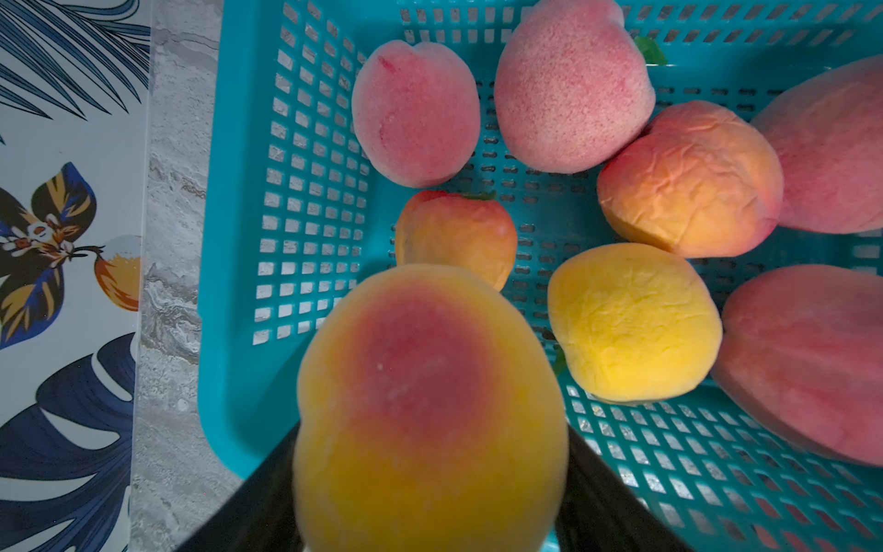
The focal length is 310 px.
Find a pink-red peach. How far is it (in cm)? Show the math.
Pixel: (415, 94)
Opposite edges: (352, 114), (479, 114)
Apparent size = 479 - 352 = 127 px
Actual size ≈ 6.9 cm
Depth = focal length * actual size / apparent size = 310 * 6.9 / 127 = 16.8 cm
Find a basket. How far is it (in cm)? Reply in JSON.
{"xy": [301, 208], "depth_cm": 17.6}
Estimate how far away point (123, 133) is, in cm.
29.7
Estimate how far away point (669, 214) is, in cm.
14.0
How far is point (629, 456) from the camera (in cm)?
16.0
